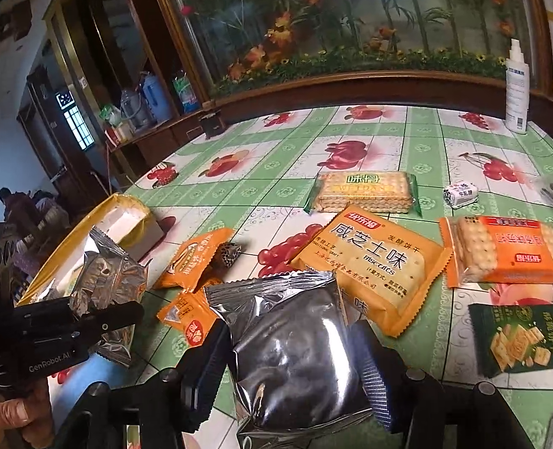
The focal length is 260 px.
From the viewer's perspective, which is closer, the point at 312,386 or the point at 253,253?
the point at 312,386

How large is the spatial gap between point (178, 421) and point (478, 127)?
0.51 meters

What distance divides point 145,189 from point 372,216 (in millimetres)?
457

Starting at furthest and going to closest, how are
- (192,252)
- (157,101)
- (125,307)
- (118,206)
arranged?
1. (157,101)
2. (118,206)
3. (192,252)
4. (125,307)

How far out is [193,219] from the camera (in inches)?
12.40

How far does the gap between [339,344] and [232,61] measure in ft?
4.94

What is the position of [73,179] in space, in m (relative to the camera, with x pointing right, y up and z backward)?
(-2.984, 0.773, -2.919)

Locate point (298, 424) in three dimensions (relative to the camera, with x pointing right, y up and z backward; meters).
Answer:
(0.008, -0.082, -0.083)

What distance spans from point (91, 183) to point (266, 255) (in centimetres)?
395.5

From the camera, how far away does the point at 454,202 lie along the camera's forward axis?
0.19 m

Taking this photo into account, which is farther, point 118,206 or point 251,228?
point 118,206

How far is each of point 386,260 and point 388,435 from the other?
10.9 cm

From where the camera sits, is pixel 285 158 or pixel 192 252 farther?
pixel 285 158

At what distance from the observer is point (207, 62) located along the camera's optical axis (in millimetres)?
1281

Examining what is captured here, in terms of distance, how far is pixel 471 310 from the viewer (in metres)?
0.12

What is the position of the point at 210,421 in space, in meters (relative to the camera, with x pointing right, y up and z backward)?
(-0.043, -0.118, -0.122)

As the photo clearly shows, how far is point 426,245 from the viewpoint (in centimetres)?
15.7

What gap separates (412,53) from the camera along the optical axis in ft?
2.74

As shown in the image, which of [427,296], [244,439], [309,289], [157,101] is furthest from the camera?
[157,101]

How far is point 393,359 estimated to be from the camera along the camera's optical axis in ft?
0.25

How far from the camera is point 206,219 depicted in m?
0.30

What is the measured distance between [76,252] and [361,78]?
116.0 cm

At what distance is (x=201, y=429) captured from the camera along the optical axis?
0.388 ft
